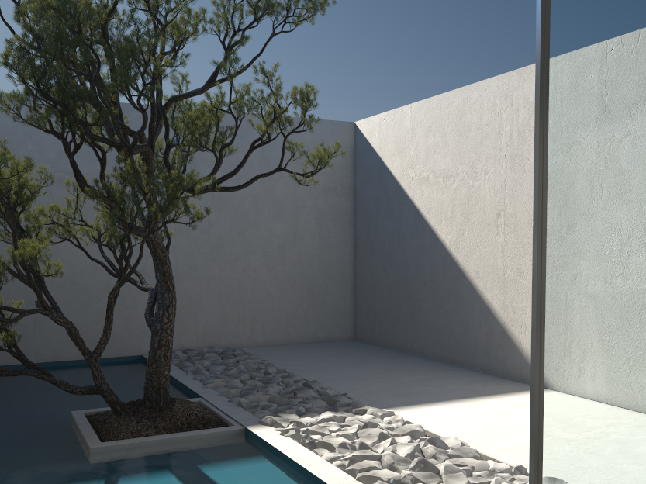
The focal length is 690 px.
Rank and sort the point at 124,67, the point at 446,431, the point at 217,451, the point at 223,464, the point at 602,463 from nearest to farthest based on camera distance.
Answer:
the point at 602,463 → the point at 124,67 → the point at 223,464 → the point at 217,451 → the point at 446,431

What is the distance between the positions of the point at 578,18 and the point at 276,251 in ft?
19.9

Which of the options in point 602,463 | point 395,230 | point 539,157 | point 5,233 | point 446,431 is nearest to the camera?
point 539,157

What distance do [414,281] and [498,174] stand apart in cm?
170

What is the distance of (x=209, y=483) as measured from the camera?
3603 mm

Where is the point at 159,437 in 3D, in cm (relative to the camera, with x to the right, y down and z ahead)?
(-106, 126, 435)

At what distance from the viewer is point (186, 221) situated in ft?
25.5

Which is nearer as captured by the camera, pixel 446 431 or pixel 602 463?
pixel 602 463

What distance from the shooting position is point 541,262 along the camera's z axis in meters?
2.35

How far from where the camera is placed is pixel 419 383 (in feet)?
19.6

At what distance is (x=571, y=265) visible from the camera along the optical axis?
2.43m

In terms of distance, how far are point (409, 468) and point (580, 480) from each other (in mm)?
1362

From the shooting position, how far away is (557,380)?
94.7 inches

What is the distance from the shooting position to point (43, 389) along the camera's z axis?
235 inches

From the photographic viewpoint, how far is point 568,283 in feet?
7.95

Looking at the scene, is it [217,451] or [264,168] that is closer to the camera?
[217,451]

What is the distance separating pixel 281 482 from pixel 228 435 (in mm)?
980

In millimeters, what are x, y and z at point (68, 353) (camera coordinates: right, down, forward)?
(-2701, 1180, 7192)

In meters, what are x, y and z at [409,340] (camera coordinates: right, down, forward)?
(0.97, 1.10, 7.62)

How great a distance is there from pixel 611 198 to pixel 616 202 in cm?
3

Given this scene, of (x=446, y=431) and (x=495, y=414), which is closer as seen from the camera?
(x=446, y=431)

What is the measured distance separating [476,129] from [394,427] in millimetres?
3273

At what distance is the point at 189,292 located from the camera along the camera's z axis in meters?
7.78
